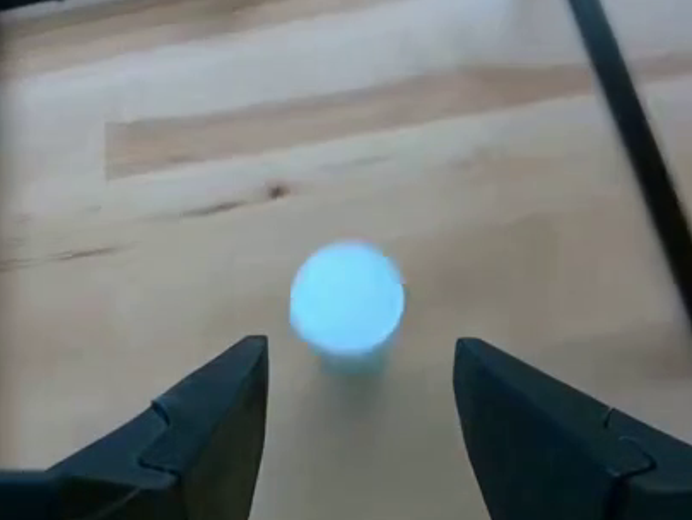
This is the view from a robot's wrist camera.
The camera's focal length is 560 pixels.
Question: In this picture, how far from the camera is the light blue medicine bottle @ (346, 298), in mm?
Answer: 141 mm

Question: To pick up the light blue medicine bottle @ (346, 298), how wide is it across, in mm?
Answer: 30 mm

